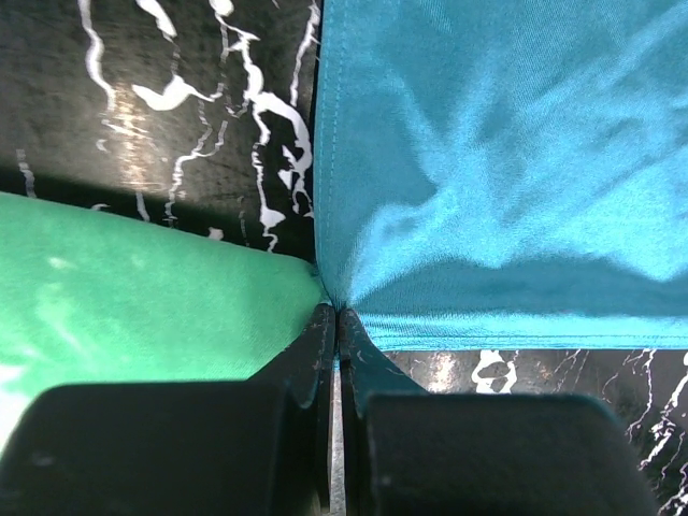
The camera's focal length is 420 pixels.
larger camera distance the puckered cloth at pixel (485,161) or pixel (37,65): The puckered cloth at pixel (485,161).
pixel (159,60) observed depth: 12.0 centimeters.
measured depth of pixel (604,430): 3.2 centimeters.
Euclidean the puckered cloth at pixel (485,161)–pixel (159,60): 11.1 centimeters.
